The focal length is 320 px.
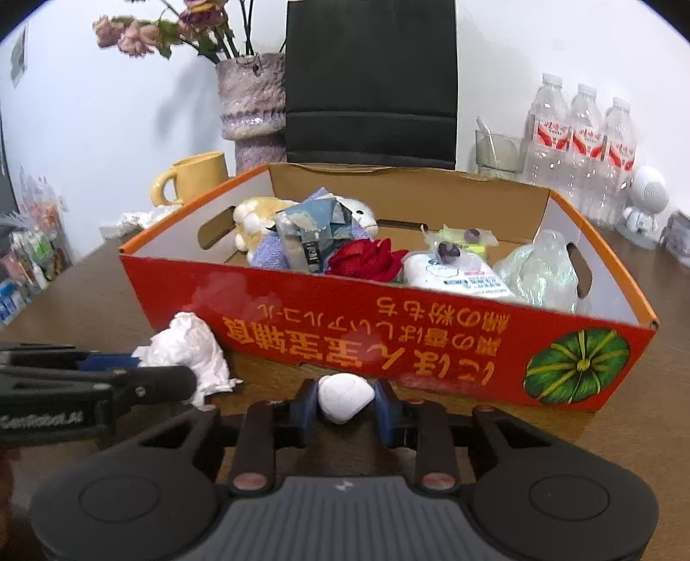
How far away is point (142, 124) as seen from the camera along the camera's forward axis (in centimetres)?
63.8

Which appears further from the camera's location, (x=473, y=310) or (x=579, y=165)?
(x=579, y=165)

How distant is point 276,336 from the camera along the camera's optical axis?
0.580ft

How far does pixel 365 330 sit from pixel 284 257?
0.097 meters

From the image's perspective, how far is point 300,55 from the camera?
14.01 inches

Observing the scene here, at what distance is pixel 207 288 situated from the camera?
0.167m

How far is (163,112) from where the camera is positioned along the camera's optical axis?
602mm

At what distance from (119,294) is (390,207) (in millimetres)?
306

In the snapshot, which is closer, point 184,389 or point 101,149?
point 184,389

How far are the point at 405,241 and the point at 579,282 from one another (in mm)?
177

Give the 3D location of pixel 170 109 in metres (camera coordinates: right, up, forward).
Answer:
(-0.434, 0.499, 0.592)

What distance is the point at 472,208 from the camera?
1.022ft

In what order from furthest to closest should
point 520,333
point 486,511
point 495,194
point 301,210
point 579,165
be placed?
point 579,165 → point 495,194 → point 301,210 → point 520,333 → point 486,511

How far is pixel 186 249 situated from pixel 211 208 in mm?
50

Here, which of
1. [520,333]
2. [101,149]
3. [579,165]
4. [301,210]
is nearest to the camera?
[520,333]

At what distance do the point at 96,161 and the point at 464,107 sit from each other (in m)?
1.126

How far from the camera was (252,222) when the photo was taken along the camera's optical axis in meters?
0.244

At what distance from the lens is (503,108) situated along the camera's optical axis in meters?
0.396

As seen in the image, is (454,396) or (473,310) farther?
(454,396)

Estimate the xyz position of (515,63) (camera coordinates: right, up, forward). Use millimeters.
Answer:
(268, 390, 338)

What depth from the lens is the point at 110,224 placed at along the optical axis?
0.930 metres

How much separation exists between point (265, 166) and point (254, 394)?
0.907 ft

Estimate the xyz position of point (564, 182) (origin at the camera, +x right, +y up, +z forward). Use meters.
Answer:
(0.343, 0.202, 0.387)
